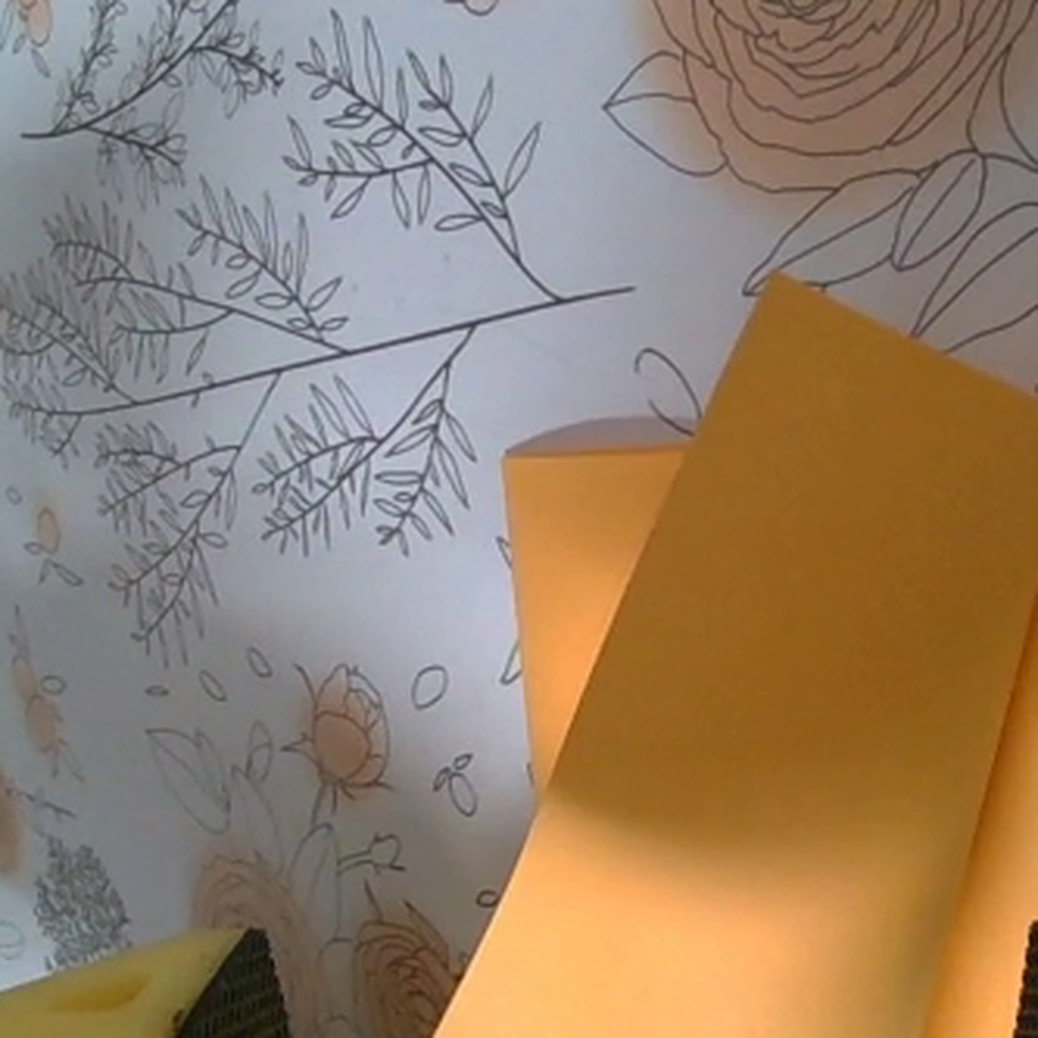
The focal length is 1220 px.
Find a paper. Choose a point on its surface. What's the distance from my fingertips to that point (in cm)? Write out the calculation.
Where the fingertips would meet: pixel (654, 980), depth ~ 9.3 cm
Paper: pixel (749, 836), depth ~ 9.5 cm
Ahead = object depth - fingertip depth = 9.5 - 9.3 = 0.2 cm
Right of the fingertips ~ 0.7 cm
Down from the fingertips ~ -1.1 cm
Total distance = sqrt(ahead**2 + right**2 + down**2) = sqrt(0.2**2 + 0.7**2 + (-1.1)**2) = 1.3 cm
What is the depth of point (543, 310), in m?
0.131
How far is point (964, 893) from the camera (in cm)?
10.0
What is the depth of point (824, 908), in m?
0.096
